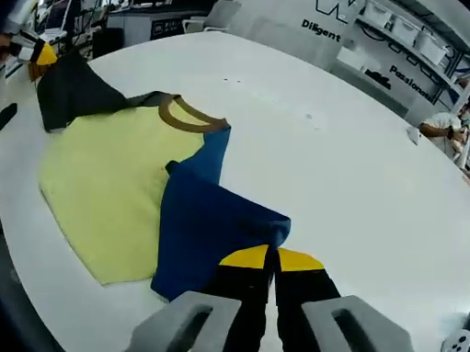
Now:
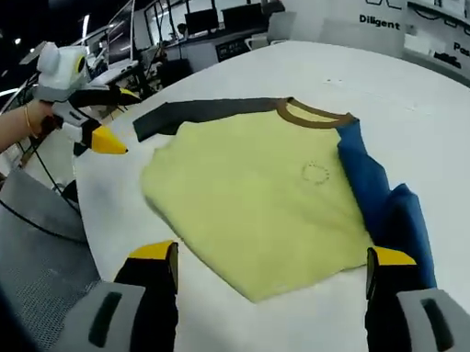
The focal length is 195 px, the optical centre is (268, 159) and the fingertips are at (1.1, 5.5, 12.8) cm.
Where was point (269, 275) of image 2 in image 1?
[112, 264]
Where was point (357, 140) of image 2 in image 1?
[219, 147]
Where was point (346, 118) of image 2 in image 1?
[219, 123]
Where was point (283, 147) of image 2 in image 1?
[149, 147]
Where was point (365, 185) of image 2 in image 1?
[204, 195]
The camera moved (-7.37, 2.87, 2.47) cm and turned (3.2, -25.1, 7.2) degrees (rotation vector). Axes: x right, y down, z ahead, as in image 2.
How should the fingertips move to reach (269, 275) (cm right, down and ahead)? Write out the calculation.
Same point in image 1: (112, 264)
Lens distortion: too large to triangulate
Estimated depth ≈ 14.2 cm
Right of the camera ≈ 0.0 cm
Down from the camera ≈ 9.7 cm
From the fingertips = (right, down, depth) - fingertips = (0.0, 9.7, 14.2) - (1.1, 5.5, 12.8) = (-1.1, 4.2, 1.4) cm
Between the fingers? no
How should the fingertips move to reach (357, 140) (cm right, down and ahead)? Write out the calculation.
Same point in image 1: (219, 147)
Lens distortion: too large to triangulate
Estimated depth ≈ 25.8 cm
Right of the camera ≈ 12.7 cm
Down from the camera ≈ -2.8 cm
From the fingertips = (right, down, depth) - fingertips = (12.7, -2.8, 25.8) - (1.1, 5.5, 12.8) = (11.6, -8.3, 13.0) cm
Between the fingers? no
